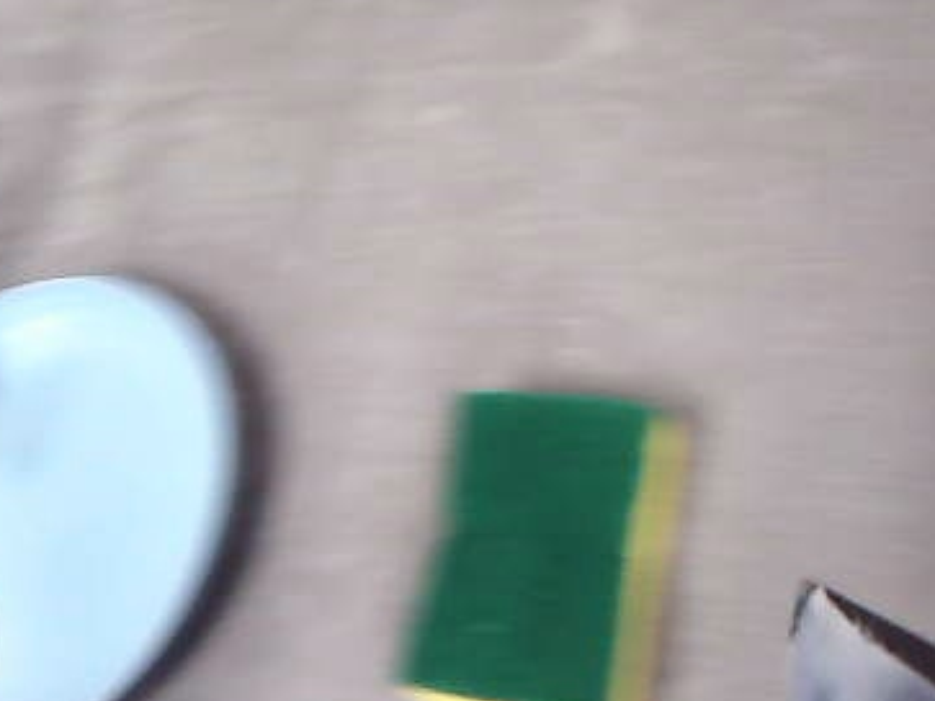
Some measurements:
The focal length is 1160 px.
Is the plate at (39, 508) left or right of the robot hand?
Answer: left
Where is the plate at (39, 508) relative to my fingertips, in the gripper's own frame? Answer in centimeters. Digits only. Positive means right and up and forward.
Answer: (-14.4, -14.6, 30.9)
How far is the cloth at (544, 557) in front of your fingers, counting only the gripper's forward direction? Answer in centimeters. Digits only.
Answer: 19.6
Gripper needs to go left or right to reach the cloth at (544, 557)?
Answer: right
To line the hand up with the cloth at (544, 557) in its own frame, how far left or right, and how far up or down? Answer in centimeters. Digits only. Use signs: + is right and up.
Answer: (4.7, -10.5)
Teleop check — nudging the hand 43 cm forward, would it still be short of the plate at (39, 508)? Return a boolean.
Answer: False
